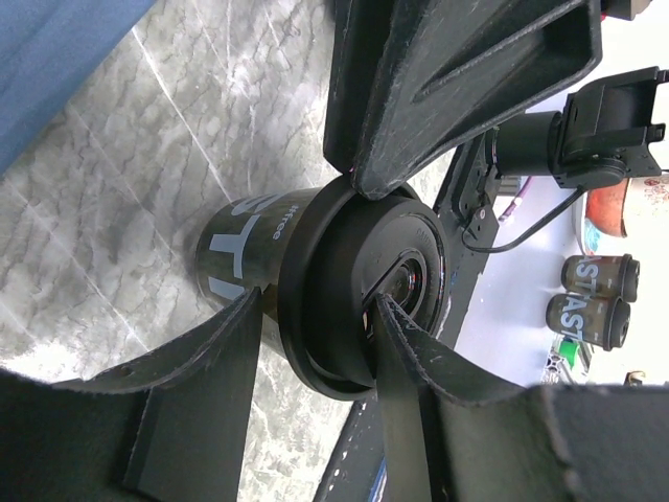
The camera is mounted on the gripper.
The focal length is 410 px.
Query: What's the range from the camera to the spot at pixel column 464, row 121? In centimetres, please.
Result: 12.8 cm
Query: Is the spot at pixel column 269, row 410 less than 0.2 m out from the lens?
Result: no
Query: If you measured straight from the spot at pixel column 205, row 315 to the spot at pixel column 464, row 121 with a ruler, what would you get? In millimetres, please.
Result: 155 mm
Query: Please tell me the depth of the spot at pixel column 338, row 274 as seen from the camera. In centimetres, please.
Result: 12.7 cm
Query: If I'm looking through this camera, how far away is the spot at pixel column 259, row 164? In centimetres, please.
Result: 22.6 cm
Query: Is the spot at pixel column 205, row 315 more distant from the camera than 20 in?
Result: no
